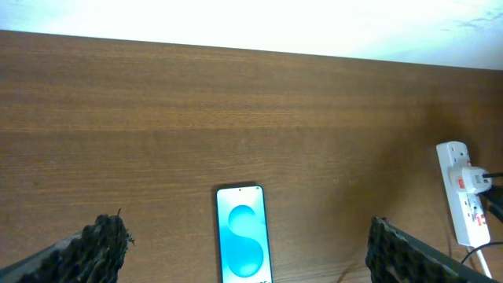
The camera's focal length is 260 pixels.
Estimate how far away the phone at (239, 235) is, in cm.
40.1
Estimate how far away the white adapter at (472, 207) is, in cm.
50.1
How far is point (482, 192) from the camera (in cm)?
50.6
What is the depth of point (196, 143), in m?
0.403
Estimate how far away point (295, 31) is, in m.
0.429
